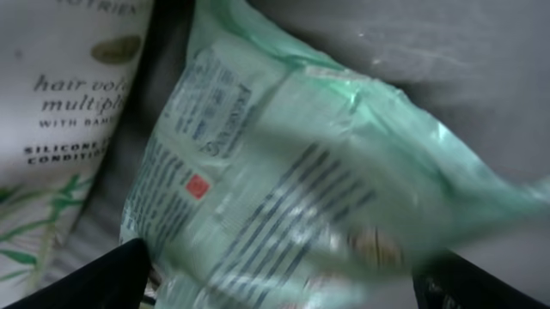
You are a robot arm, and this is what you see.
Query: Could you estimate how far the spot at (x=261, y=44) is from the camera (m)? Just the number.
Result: 0.073
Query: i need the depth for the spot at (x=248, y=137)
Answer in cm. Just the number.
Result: 7.5
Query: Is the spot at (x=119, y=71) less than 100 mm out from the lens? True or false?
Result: True
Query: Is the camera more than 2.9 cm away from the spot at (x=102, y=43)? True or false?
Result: True
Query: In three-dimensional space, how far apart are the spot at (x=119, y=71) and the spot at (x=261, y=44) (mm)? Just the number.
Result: 37
